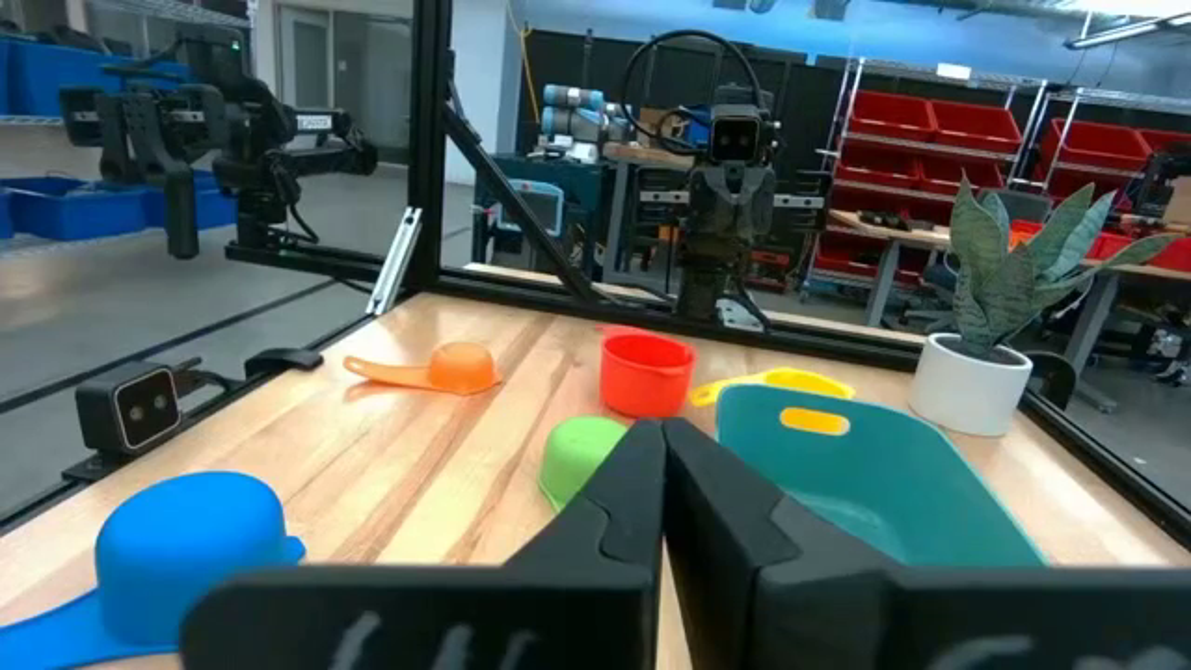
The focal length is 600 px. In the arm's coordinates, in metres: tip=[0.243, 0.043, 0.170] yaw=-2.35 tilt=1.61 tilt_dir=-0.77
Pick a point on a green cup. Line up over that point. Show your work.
Green cup: at (581, 443)
Spot straight below the gripper: below the picture
Error right in the picture ≈ -0.006 m
Error up in the picture ≈ 0.248 m
Picture right, in the arm's axes = (cos(yaw), sin(yaw)) = (cos(-2.35), sin(-2.35)) = (-0.703, -0.711)
Picture up, in the arm's axes = (-sin(yaw), cos(yaw)) = (0.711, -0.703)
Move = error right · picture right + error up · picture up = -0.006 · (-0.703, -0.711) + 0.248 · (0.711, -0.703) = (0.181, -0.170) m
Target = tip + move = (0.243, 0.043) + (0.181, -0.170) = (0.424, -0.127) m
Distance to move = √(0.181² + (-0.170)²) = 0.248 m
Lined up before the move (within 0.02 m)? 0.248 ≥ 0.02, so no
